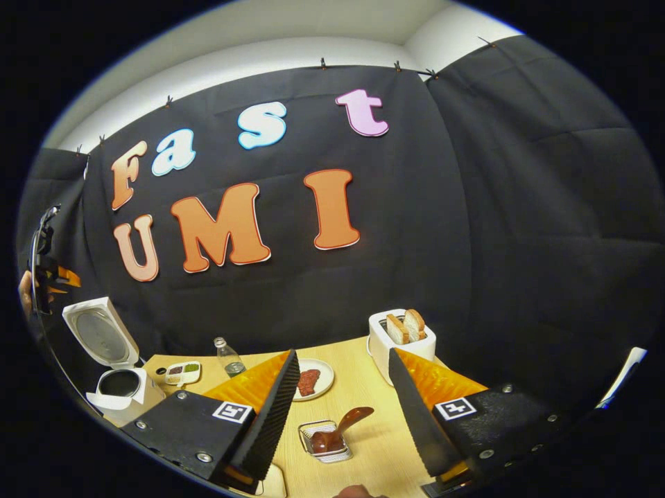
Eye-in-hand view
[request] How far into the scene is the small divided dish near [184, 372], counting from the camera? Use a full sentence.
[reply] The estimated depth of the small divided dish near [184, 372] from the camera is 22.2 inches.
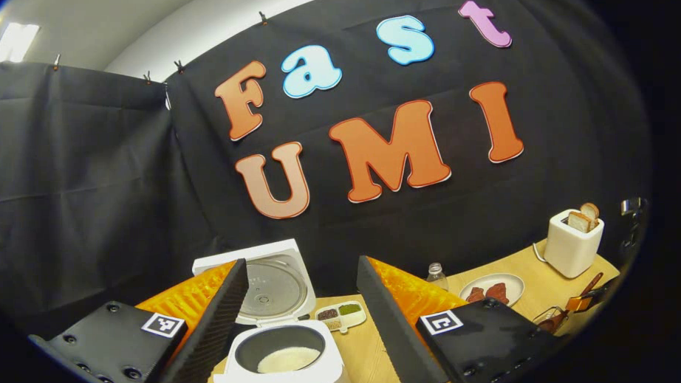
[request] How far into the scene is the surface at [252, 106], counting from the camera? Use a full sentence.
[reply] The estimated depth of the surface at [252, 106] from the camera is 33.1 inches.
